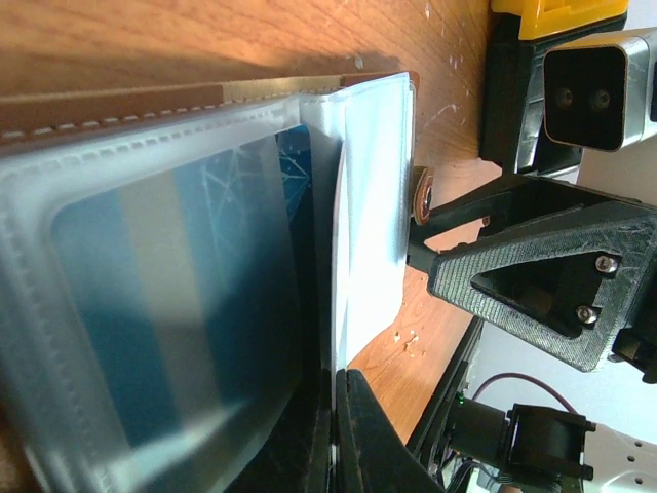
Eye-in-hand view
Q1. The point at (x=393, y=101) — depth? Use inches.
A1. 5.0

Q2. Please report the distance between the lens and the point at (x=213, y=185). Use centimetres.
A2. 7.2

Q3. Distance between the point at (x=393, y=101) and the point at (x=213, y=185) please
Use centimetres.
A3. 7.7

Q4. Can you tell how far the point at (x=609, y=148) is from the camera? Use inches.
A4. 6.5

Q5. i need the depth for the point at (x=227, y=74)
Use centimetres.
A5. 7.7

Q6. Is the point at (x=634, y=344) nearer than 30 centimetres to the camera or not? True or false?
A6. True.

